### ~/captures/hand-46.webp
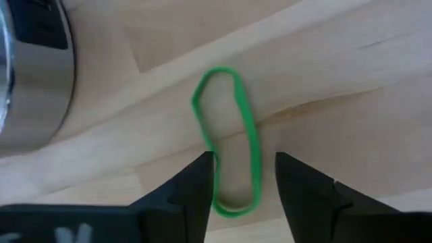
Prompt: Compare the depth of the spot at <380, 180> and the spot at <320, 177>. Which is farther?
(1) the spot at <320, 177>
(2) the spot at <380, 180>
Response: (2)

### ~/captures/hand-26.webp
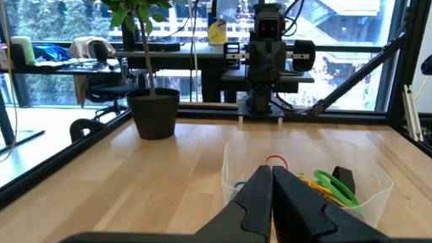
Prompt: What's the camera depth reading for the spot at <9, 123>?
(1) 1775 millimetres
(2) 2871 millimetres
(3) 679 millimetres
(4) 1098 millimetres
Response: (2)

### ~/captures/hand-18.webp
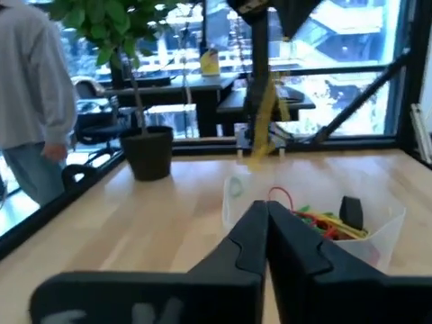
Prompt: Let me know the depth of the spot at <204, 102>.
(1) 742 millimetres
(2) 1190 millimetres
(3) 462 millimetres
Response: (2)

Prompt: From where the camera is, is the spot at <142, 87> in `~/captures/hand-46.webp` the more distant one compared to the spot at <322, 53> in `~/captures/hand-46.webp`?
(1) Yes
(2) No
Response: (1)

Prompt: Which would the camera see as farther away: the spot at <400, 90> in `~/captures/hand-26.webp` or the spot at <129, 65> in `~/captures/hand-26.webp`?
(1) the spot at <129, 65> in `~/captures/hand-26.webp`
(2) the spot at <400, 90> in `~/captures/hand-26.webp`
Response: (1)

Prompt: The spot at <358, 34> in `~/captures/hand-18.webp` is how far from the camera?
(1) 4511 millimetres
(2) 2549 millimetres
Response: (2)

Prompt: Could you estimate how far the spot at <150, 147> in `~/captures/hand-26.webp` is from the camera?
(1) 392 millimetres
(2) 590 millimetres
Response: (2)

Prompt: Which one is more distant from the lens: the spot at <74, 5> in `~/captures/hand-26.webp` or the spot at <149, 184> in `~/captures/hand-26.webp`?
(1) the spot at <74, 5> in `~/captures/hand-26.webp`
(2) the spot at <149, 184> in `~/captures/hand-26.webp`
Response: (1)

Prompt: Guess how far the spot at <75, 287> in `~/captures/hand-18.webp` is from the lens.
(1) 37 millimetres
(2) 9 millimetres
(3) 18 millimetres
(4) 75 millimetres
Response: (1)

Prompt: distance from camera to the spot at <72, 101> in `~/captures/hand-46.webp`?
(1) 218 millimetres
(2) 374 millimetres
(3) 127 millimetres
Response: (3)

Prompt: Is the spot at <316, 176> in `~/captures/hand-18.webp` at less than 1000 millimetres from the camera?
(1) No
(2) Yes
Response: (2)

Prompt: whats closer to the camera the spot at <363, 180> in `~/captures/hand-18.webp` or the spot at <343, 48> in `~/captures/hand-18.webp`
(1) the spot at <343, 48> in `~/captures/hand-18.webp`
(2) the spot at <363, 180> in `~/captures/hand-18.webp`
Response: (2)

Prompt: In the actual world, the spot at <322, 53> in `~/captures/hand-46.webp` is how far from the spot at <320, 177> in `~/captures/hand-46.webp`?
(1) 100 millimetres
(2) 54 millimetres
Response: (2)

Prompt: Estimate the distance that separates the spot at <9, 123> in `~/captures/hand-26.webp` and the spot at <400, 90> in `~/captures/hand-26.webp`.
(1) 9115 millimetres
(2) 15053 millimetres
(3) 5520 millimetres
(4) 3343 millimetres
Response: (4)

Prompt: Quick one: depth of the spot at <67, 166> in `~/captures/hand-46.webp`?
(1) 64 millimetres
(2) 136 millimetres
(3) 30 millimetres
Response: (2)

